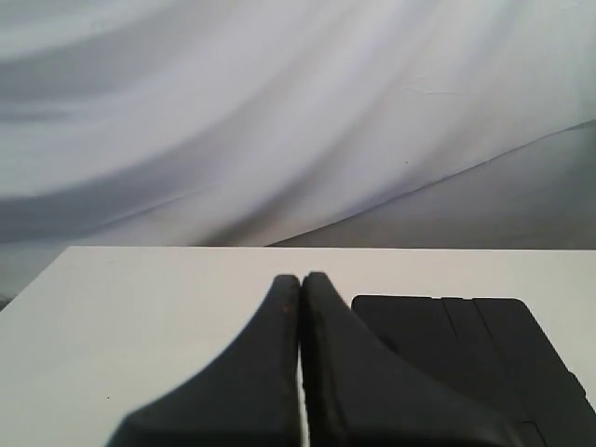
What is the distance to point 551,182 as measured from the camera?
3.296 ft

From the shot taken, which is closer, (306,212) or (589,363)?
(589,363)

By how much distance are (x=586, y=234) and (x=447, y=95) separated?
1.554 ft

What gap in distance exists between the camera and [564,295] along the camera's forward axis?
2.150 ft

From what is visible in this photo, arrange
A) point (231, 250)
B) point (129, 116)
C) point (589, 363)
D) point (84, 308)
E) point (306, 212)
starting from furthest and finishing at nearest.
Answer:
point (306, 212) > point (129, 116) > point (231, 250) > point (84, 308) > point (589, 363)

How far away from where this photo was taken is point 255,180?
3.372 feet

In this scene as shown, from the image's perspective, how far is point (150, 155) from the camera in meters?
1.012

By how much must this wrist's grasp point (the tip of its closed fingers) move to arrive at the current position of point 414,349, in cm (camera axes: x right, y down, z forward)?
(12.4, 12.4, 37.1)

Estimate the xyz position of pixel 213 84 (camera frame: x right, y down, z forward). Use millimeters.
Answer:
(-169, -242, 939)

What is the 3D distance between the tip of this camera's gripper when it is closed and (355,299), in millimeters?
470

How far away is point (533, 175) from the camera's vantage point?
100.1 centimetres

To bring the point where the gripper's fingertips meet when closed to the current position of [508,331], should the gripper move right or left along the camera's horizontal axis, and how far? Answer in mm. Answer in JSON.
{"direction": "right", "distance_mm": 234}

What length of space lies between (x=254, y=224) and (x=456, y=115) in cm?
50.6

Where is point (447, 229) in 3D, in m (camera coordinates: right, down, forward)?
(0.352, 0.062, 1.071)

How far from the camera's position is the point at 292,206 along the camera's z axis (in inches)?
41.59

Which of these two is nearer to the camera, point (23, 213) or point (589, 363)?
point (589, 363)

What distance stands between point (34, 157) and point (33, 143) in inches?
1.25

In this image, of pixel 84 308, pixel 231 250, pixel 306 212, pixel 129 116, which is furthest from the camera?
pixel 306 212

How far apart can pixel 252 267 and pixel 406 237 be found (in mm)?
471

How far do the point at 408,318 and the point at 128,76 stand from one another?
0.738 metres

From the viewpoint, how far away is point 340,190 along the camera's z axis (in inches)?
40.62

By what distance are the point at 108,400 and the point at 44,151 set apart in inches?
27.45

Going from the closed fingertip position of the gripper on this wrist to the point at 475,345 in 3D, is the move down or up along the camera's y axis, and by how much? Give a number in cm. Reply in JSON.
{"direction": "down", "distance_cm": 12.0}

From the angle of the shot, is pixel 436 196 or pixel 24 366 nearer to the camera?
pixel 24 366

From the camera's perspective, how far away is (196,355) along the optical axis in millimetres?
576

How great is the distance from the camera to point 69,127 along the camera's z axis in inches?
39.37

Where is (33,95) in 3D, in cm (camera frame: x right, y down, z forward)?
(-55.1, -22.6, 97.3)
